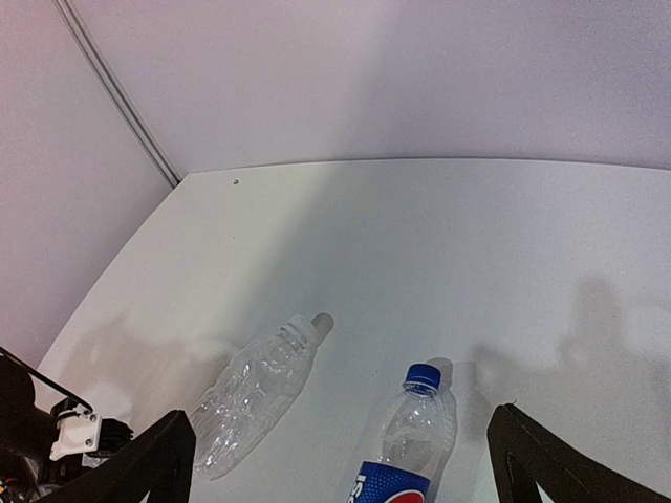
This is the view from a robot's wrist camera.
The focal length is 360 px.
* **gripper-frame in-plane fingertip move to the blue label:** 3 centimetres to the right and 15 centimetres down
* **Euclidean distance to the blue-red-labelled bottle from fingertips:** 21 centimetres
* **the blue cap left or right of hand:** right
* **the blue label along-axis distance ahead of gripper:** 6 centimetres
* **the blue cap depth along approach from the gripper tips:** 15 centimetres
